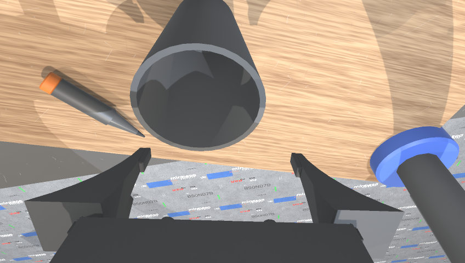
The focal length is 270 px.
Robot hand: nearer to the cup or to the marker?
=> The cup.
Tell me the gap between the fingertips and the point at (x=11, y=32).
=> Roughly 0.190 m.
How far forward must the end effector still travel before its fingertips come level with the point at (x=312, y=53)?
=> Roughly 0.104 m.
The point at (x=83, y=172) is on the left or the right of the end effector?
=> Left.
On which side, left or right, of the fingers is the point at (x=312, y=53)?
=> Right.
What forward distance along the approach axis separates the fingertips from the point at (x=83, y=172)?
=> Roughly 0.140 m.
